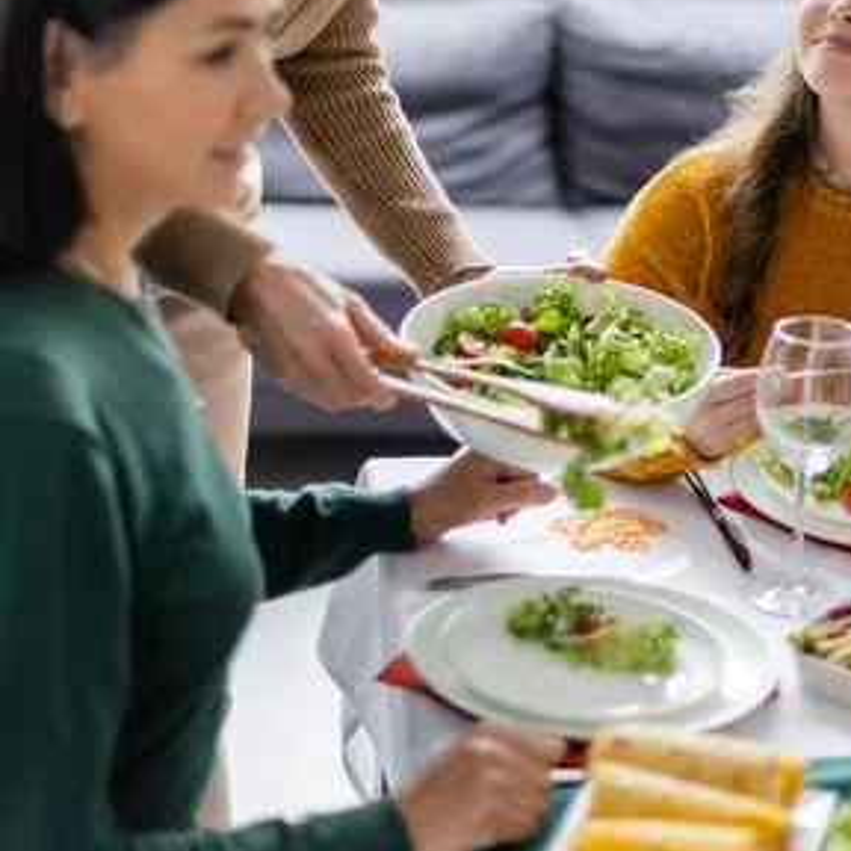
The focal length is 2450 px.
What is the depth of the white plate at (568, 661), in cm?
165.5
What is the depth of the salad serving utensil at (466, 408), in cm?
159.8
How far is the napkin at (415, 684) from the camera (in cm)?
164.7
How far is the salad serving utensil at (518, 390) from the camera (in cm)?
162.1
